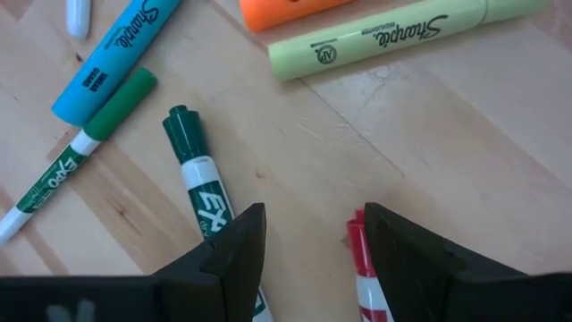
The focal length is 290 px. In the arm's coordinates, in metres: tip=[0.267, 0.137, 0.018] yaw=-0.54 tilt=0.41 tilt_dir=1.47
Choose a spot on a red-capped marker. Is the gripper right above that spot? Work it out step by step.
Red-capped marker: at (374, 308)
Going straight down, the gripper lands at: (320, 201)
Offset right in the image ~ 0.024 m
Offset up in the image ~ -0.042 m
Image right, in the arm's axes = (cos(yaw), sin(yaw)) = (cos(-0.54), sin(-0.54)) = (0.858, -0.514)
Image up, in the arm's axes = (-sin(yaw), cos(yaw)) = (0.514, 0.858)
Move = offset right * image right + offset up * image up = 0.024 * (0.858, -0.514) + (-0.042) * (0.514, 0.858) = (-0.001, -0.048) m
Target = tip + move = (0.267, 0.137) + (-0.001, -0.048) = (0.266, 0.089) m
Distance to move = sqrt((-0.001)**2 + (-0.048)**2) = 0.048 m
Lined up (within 0.02 m)? 0.048 >= 0.02, so no
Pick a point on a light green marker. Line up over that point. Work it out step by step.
Light green marker: at (134, 90)
Going straight down, the gripper lands at: (320, 201)
Offset right in the image ~ -0.098 m
Offset up in the image ~ 0.056 m
Image right, in the arm's axes = (cos(yaw), sin(yaw)) = (cos(-0.54), sin(-0.54)) = (0.858, -0.514)
Image up, in the arm's axes = (-sin(yaw), cos(yaw)) = (0.514, 0.858)
Move = offset right * image right + offset up * image up = -0.098 * (0.858, -0.514) + 0.056 * (0.514, 0.858) = (-0.055, 0.098) m
Target = tip + move = (0.267, 0.137) + (-0.055, 0.098) = (0.212, 0.235) m
Distance to move = sqrt((-0.055)**2 + 0.098**2) = 0.112 m
Lined up before the move (within 0.02 m)? 0.112 >= 0.02, so no
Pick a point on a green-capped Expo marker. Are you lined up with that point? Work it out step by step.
Green-capped Expo marker: at (181, 124)
Going straight down, the gripper lands at: (320, 201)
Offset right in the image ~ -0.065 m
Offset up in the image ~ 0.037 m
Image right, in the arm's axes = (cos(yaw), sin(yaw)) = (cos(-0.54), sin(-0.54)) = (0.858, -0.514)
Image up, in the arm's axes = (-sin(yaw), cos(yaw)) = (0.514, 0.858)
Move = offset right * image right + offset up * image up = -0.065 * (0.858, -0.514) + 0.037 * (0.514, 0.858) = (-0.037, 0.065) m
Target = tip + move = (0.267, 0.137) + (-0.037, 0.065) = (0.230, 0.202) m
Distance to move = sqrt((-0.037)**2 + 0.065**2) = 0.075 m
Lined up (within 0.02 m)? 0.075 >= 0.02, so no
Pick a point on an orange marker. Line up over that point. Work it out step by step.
Orange marker: at (266, 13)
Going straight down, the gripper lands at: (320, 201)
Offset right in the image ~ -0.025 m
Offset up in the image ~ 0.088 m
Image right, in the arm's axes = (cos(yaw), sin(yaw)) = (cos(-0.54), sin(-0.54)) = (0.858, -0.514)
Image up, in the arm's axes = (-sin(yaw), cos(yaw)) = (0.514, 0.858)
Move = offset right * image right + offset up * image up = -0.025 * (0.858, -0.514) + 0.088 * (0.514, 0.858) = (0.024, 0.088) m
Target = tip + move = (0.267, 0.137) + (0.024, 0.088) = (0.291, 0.225) m
Distance to move = sqrt(0.024**2 + 0.088**2) = 0.091 m
Lined up before the move (within 0.02 m)? 0.091 >= 0.02, so no
